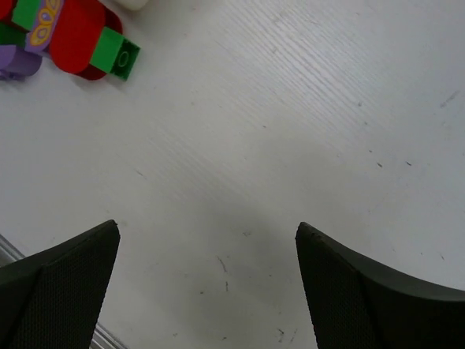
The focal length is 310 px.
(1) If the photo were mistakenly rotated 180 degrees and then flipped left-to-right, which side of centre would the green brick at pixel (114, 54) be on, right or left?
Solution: left
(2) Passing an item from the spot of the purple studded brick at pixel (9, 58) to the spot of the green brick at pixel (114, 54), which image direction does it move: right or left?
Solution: right
